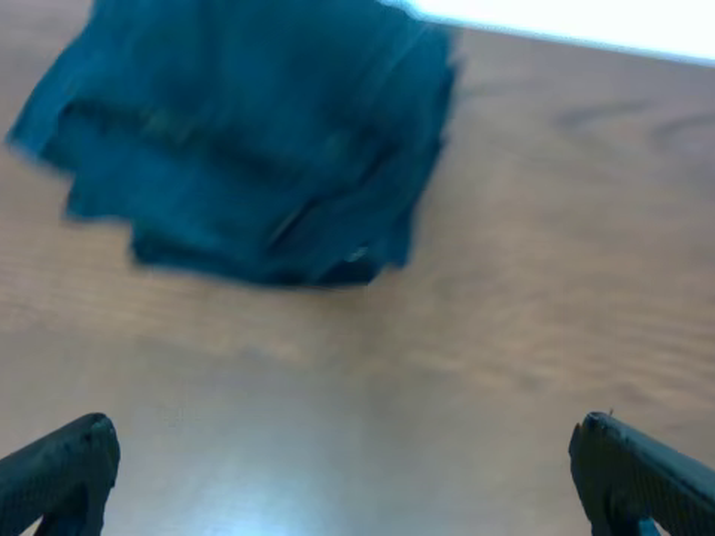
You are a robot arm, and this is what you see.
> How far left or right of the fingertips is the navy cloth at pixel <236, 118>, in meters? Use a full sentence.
Measured left/right from the fingertips, the navy cloth at pixel <236, 118> sits 0.084 meters left.
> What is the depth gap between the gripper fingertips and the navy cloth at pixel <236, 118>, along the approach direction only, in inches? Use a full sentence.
Counting only the direction the gripper points, the navy cloth at pixel <236, 118> is ahead of the jaw tips by 11.9 inches.
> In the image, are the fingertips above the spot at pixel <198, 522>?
Yes.
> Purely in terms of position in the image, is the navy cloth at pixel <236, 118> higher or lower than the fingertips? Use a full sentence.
In the image, the navy cloth at pixel <236, 118> appears higher than the fingertips.
